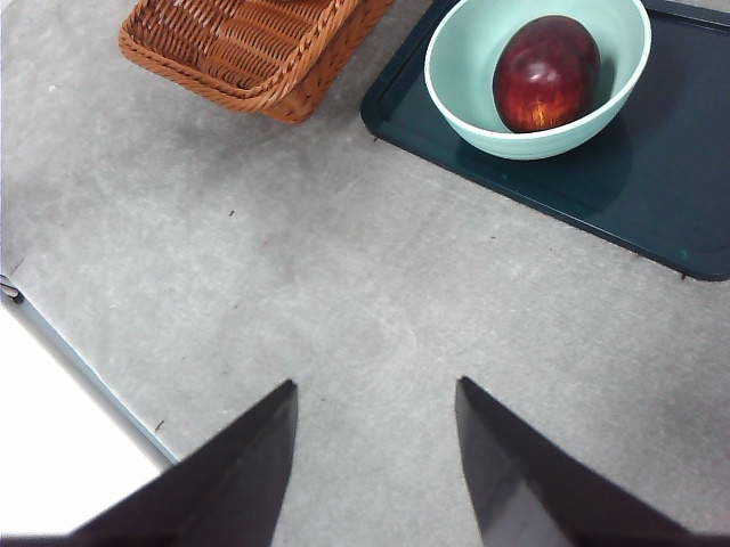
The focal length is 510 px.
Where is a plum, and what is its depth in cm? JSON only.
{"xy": [545, 74], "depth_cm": 28.2}
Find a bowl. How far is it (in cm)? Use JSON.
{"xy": [457, 96], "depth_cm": 32.5}
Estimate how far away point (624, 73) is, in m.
0.283
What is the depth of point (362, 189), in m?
0.359
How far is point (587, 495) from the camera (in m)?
0.073
